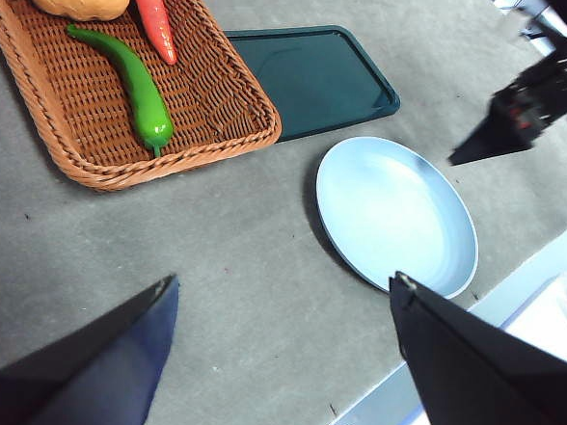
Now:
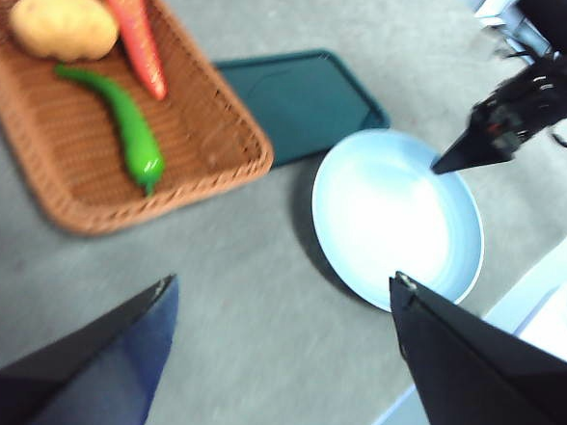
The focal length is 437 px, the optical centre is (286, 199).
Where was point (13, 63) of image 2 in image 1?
[26, 18]
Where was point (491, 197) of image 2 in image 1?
[497, 182]
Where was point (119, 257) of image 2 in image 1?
[124, 216]
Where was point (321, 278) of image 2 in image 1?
[322, 251]
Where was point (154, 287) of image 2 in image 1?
on the gripper
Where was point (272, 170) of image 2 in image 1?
[280, 140]
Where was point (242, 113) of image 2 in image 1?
[253, 81]
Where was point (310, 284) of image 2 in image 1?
[311, 255]
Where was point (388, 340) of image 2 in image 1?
[386, 314]
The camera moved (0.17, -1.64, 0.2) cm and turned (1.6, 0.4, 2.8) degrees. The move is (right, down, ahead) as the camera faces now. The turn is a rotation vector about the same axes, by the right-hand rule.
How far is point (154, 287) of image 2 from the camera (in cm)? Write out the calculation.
In image 1: it moves with the camera, so can't triangulate
Estimated depth ≈ 11.8 cm
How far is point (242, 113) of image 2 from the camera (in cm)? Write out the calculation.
In image 1: (253, 81)
Lens distortion: small
Corrected for the turn = (253, 81) rotated by (-1.6, -0.4, -2.8) degrees = (245, 96)
Disparity in y = 96 − 113 = -17 px
Pixels from centre = 96 − 199 = -103 px
Depth = (focal length × move down − pixels from centre × move ahead) / disparity = (437 × (-1.64) − (-103) × 0.2) / (-17) = (-716.68 − (-20.6)) / (-17) = -696.08 / (-17) = 40.9 cm
